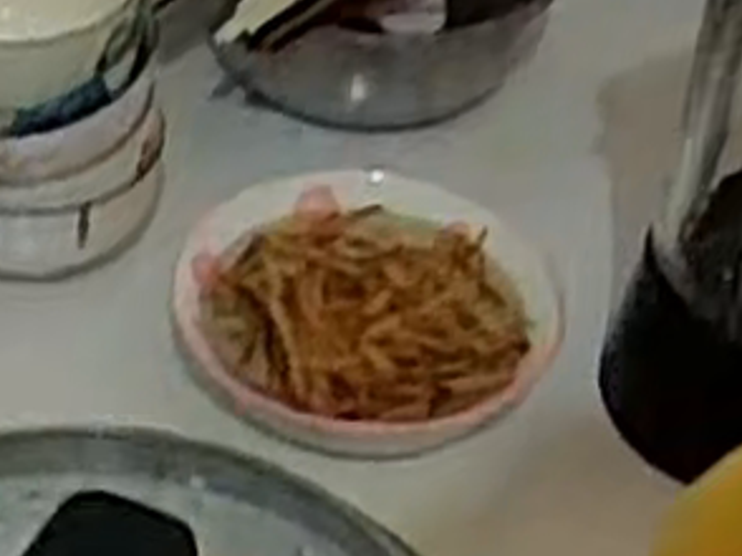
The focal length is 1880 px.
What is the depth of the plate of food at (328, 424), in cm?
86.0
